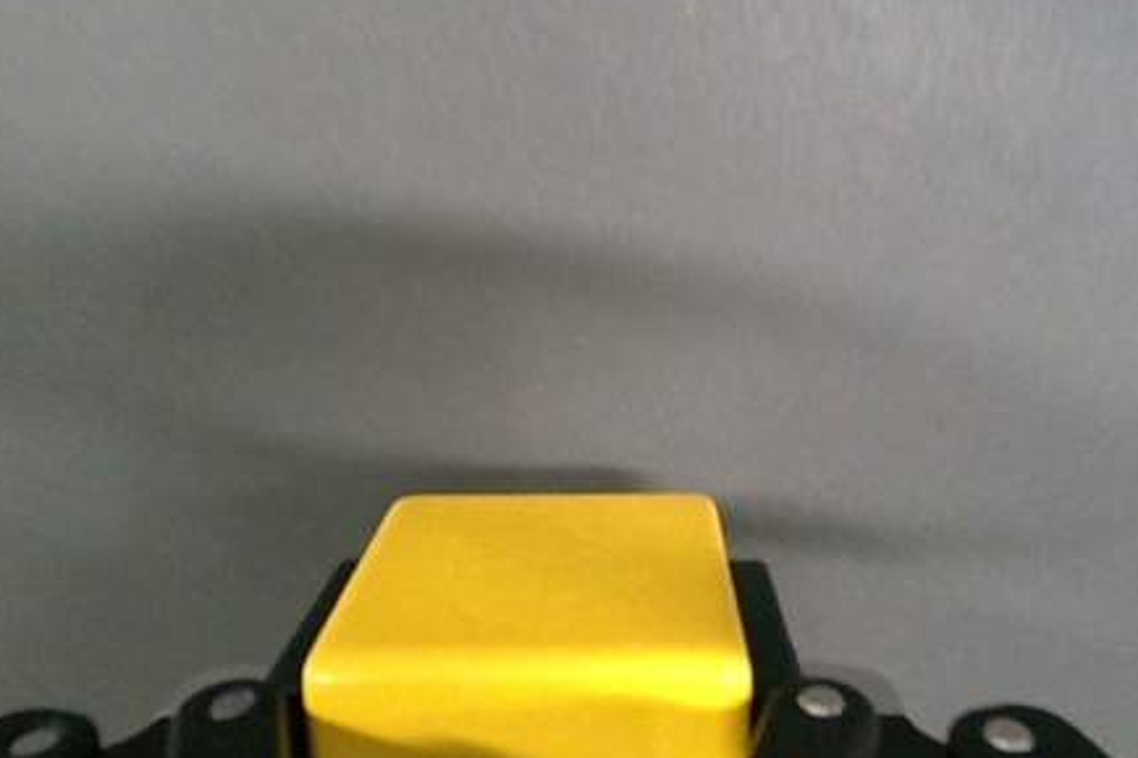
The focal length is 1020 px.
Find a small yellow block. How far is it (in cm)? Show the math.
Position in the image: (528, 678)
Endpoints: (305, 693), (751, 693)
Size in pixels = 751 - 305 = 446 px
Actual size: about 5.0 cm
Distance from the camera = focal length * actual size / size in pixels = 1020 * 5.0 / 446 = 11.4 cm
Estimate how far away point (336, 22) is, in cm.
16.9
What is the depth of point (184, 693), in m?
0.185
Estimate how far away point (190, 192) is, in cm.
17.2
